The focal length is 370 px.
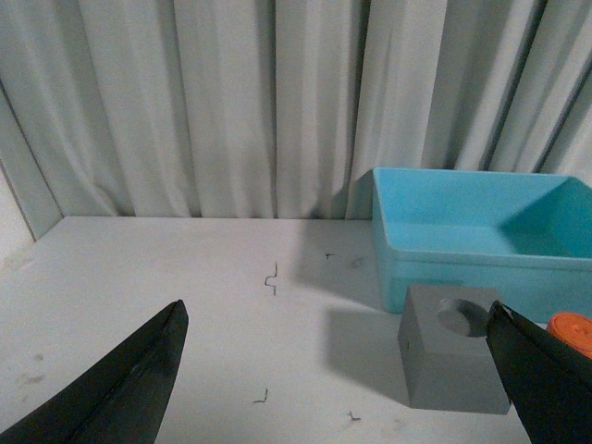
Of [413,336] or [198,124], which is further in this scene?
[198,124]

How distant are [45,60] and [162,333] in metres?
0.60

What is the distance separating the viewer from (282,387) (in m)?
0.38

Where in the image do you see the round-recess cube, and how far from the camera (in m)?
[452,358], 0.312 m

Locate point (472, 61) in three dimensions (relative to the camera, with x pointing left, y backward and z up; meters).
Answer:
(-0.252, -0.522, 0.236)

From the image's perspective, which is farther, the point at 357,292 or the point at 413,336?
the point at 357,292

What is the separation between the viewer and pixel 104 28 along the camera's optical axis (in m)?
0.49

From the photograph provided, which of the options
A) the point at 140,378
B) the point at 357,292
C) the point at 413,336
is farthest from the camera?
the point at 357,292

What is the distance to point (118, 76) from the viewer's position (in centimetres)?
52.0

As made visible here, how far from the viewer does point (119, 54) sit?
1.655 feet

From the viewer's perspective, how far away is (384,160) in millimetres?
589

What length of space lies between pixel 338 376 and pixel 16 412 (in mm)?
317

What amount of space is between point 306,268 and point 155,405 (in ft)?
1.52

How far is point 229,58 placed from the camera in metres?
0.51

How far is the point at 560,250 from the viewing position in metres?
0.57

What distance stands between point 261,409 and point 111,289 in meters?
0.28

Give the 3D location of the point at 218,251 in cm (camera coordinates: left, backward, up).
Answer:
(12.0, -57.9, -3.7)

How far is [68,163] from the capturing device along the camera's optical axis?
1.978 feet
